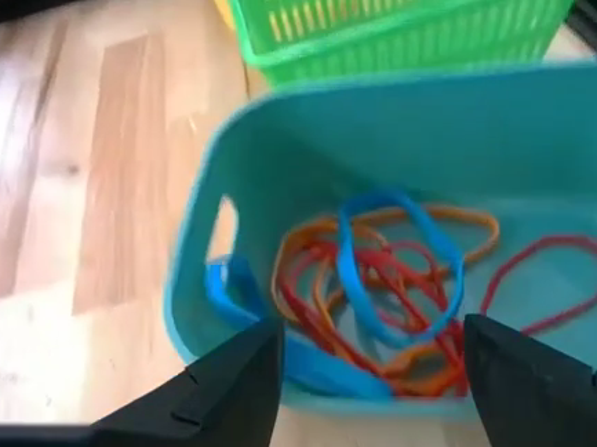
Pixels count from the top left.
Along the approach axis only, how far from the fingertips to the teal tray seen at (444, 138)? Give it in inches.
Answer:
About 2.7 in, forward only.
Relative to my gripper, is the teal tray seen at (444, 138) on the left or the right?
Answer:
The teal tray seen at (444, 138)? right.
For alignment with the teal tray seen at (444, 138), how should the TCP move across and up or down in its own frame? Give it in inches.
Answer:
The gripper should go 1.1 in to the right and 1.5 in up.
